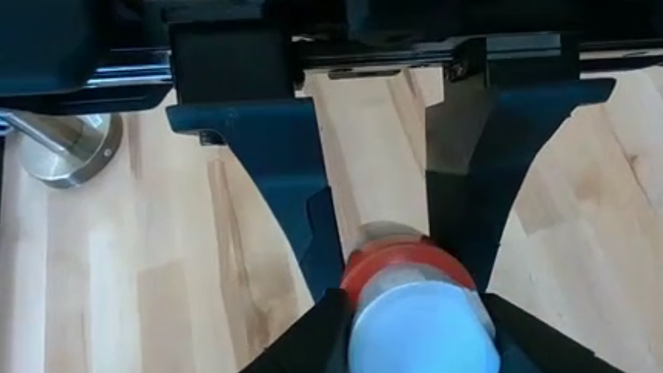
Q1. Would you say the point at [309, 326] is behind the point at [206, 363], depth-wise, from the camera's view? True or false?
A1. False.

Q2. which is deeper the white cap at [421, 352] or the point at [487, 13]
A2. The point at [487, 13].

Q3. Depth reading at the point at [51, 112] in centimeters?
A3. Roughly 13.9 centimeters.

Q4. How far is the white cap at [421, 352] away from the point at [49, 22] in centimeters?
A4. Roughly 8.7 centimeters.

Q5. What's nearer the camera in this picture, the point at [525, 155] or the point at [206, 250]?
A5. The point at [525, 155].

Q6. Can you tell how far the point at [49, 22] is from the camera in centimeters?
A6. Roughly 9.3 centimeters.

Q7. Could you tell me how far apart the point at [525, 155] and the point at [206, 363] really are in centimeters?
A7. Roughly 32.3 centimeters.

